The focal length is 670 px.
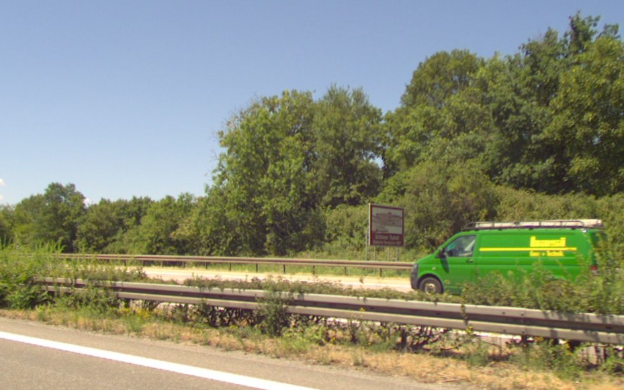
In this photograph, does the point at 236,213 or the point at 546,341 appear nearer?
the point at 546,341

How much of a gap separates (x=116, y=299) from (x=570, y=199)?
2552 cm

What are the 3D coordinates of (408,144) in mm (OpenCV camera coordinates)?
(6420, -3252, 45167)

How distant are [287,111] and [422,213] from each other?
74.4 feet

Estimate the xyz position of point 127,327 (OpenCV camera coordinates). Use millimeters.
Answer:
(-3207, 2244, 11423)

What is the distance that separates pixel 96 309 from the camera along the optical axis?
12.8m

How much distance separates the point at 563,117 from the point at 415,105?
15.1 m

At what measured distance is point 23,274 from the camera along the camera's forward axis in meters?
14.6

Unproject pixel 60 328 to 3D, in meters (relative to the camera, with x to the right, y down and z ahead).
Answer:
(-4.43, 2.29, 11.56)

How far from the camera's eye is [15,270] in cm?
1464

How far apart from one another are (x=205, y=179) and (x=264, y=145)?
11214mm

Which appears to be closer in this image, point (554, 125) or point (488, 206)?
point (488, 206)

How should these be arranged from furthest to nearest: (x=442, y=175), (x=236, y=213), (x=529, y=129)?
1. (x=236, y=213)
2. (x=529, y=129)
3. (x=442, y=175)

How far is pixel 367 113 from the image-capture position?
53.6m

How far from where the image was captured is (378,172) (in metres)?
52.3

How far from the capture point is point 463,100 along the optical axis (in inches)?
1742

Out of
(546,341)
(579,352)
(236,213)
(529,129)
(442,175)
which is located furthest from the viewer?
(236,213)

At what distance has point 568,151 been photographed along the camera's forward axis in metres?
34.3

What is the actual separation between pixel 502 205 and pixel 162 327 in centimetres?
2620

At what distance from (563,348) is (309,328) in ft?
11.6

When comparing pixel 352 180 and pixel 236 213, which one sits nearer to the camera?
pixel 236 213

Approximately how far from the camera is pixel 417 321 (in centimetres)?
840

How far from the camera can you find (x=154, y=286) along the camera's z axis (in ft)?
40.1
